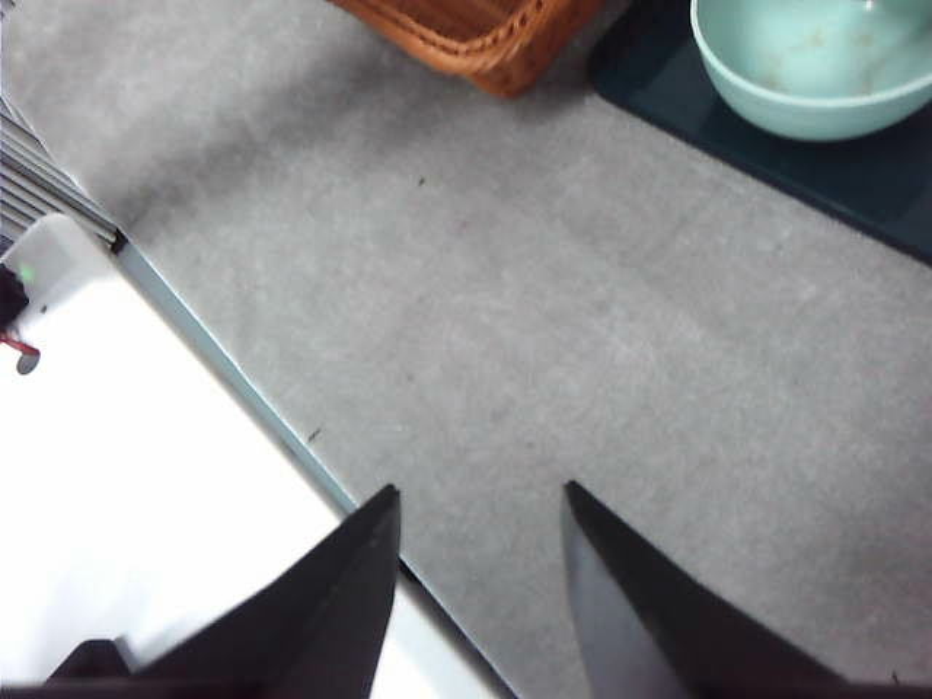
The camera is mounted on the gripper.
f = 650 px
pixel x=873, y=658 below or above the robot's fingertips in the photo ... below
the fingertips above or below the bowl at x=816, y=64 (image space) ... below
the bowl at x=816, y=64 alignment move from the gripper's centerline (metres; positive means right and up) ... (0.168, 0.085)
